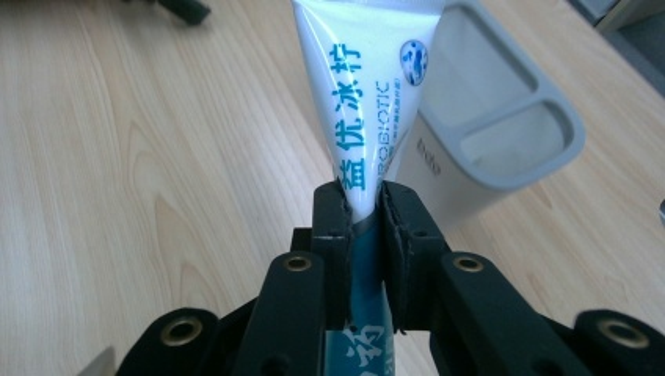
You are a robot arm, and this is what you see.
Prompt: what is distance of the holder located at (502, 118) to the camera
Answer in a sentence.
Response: The estimated depth of the holder located at (502, 118) from the camera is 17.1 cm.

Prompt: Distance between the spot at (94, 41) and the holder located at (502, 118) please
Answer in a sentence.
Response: The holder located at (502, 118) lies at a distance from the spot at (94, 41) of about 34.1 cm.

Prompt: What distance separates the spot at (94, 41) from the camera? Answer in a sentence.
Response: The camera sees the spot at (94, 41) at a depth of 30.4 cm.

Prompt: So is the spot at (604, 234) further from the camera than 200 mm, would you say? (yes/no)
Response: yes

